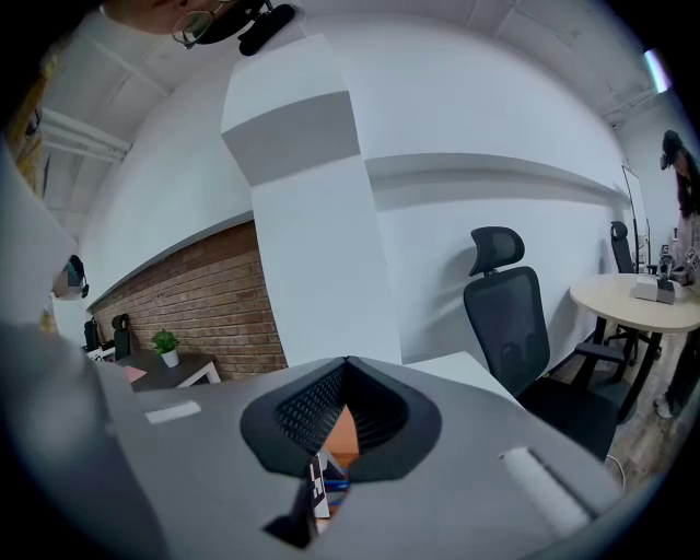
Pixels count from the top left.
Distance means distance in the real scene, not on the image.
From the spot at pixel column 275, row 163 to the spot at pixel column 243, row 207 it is 23 cm.
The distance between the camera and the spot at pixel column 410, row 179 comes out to 65 cm.
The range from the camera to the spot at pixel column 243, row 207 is 56 cm.
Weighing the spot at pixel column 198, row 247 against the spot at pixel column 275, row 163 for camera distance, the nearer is the spot at pixel column 275, row 163.
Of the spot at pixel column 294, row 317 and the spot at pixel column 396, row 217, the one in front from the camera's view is the spot at pixel column 294, row 317.
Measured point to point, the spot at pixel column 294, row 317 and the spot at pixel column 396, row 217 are 57 cm apart.
